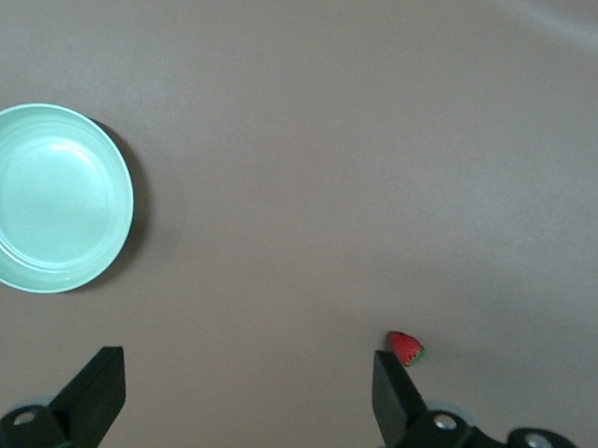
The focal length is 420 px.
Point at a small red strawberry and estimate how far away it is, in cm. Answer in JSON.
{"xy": [409, 350], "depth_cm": 43.1}
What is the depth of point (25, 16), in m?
0.446
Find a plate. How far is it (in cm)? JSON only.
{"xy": [40, 184], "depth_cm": 45.5}
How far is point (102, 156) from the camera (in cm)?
44.5
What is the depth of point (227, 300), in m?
0.460
